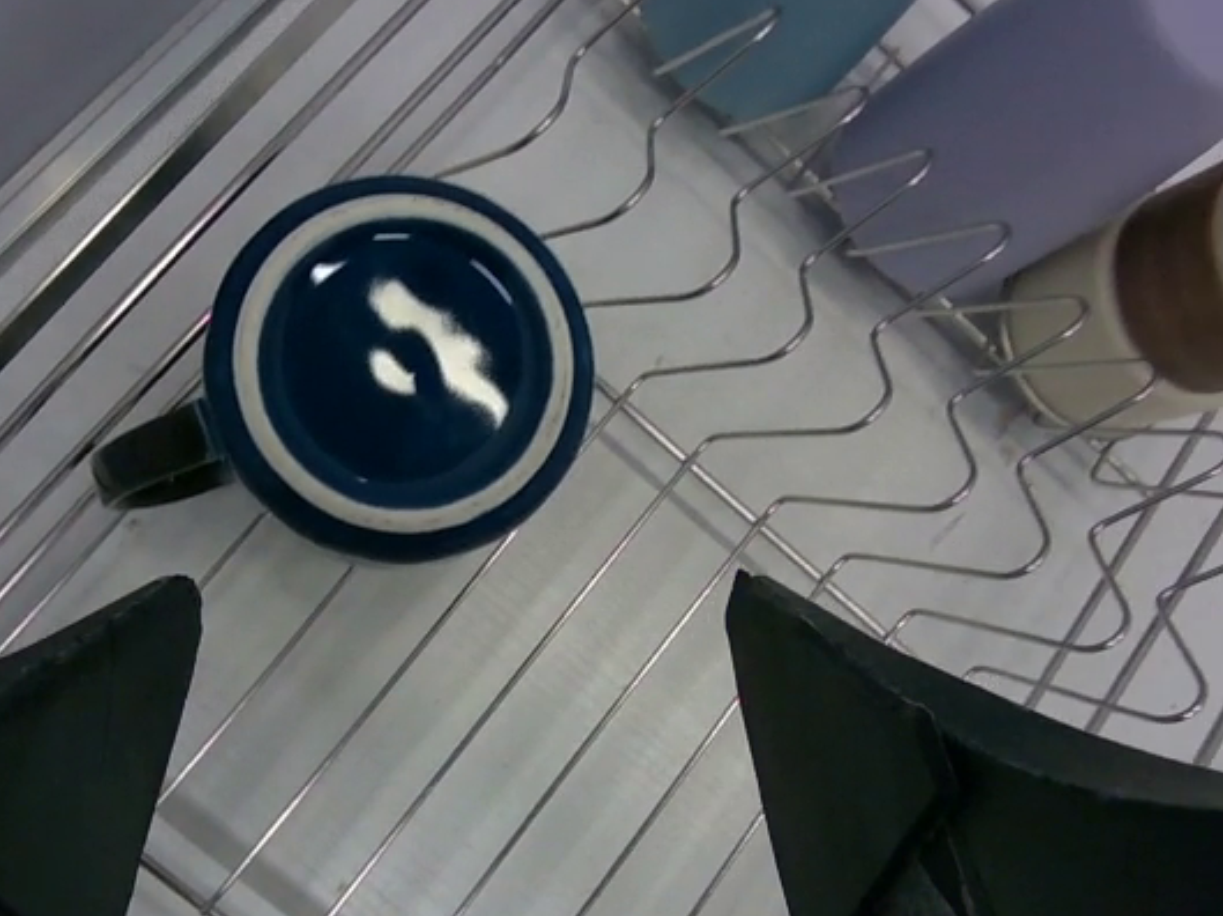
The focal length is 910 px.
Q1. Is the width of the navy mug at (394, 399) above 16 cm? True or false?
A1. False.

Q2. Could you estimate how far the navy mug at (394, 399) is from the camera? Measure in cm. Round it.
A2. ~18 cm.

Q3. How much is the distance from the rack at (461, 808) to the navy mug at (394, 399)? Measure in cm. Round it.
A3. ~16 cm.

